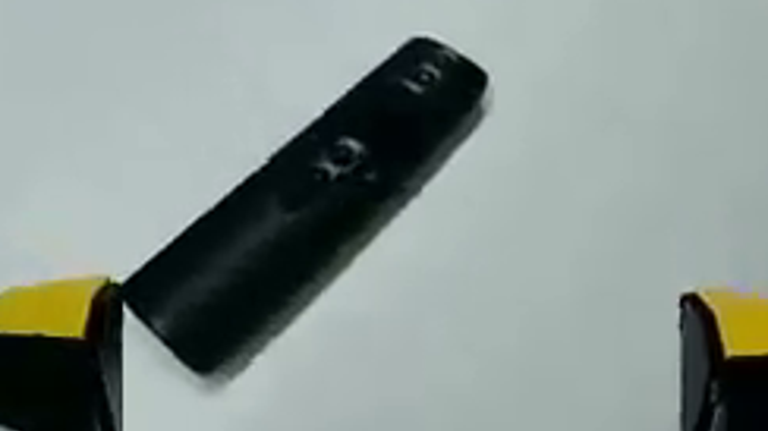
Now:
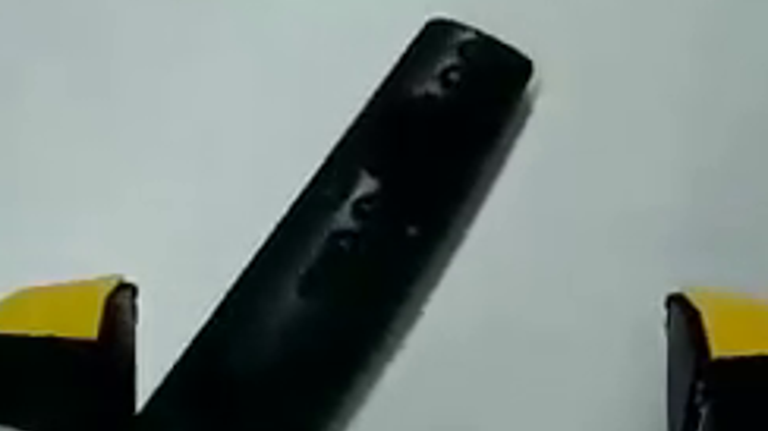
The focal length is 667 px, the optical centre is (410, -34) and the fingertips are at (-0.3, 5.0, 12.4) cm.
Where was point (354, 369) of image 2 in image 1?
[310, 273]
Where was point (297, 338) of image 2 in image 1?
[271, 239]
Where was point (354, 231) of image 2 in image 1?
[328, 171]
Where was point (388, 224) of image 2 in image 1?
[354, 172]
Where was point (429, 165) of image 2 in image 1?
[395, 135]
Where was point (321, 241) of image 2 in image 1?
[302, 173]
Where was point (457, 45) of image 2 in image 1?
[432, 57]
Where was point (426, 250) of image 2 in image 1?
[381, 197]
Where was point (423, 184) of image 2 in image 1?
[387, 149]
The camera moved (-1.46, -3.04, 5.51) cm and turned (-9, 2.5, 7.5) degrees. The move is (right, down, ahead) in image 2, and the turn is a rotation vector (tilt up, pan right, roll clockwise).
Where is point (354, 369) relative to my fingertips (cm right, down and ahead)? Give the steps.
Same point in image 1: (310, 273)
Lens distortion: too large to triangulate
Depth by eye ≈ 13.8 cm
Right of the camera ≈ -1.4 cm
Down from the camera ≈ 9.6 cm
Offset = (right, down, depth) − fingertips = (-1.4, 9.6, 13.8) − (-0.3, 5.0, 12.4) = (-1.1, 4.6, 1.4) cm
Between the fingers? no
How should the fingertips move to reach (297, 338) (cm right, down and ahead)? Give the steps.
Same point in image 1: (271, 239)
Lens distortion: too large to triangulate
Depth by eye ≈ 13.8 cm
Right of the camera ≈ -2.7 cm
Down from the camera ≈ 8.8 cm
Offset = (right, down, depth) − fingertips = (-2.7, 8.8, 13.8) − (-0.3, 5.0, 12.4) = (-2.4, 3.8, 1.4) cm
Between the fingers? no
